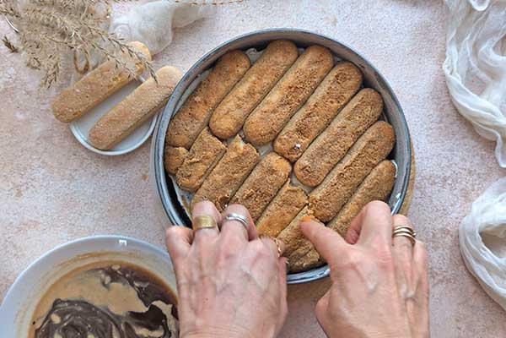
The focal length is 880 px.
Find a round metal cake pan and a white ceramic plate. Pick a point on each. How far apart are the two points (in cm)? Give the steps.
Round metal cake pan: at (261, 41), depth ≈ 84.6 cm
White ceramic plate: at (99, 111), depth ≈ 88.1 cm
Difference across the image ≈ 17.5 cm
Depth difference = 88.1 − 84.6 = 3.5 cm
Distance = √(difference across the image² + depth difference²) = √(17.5² + 3.5²) = 17.8 cm
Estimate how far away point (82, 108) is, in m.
0.86
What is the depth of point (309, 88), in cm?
83.8
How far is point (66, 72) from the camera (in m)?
0.89
